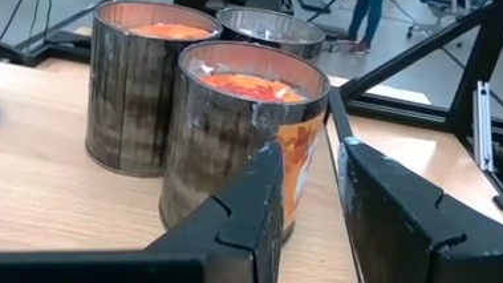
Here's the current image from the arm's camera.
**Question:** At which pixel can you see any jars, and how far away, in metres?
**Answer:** column 236, row 149, 0.183 meters

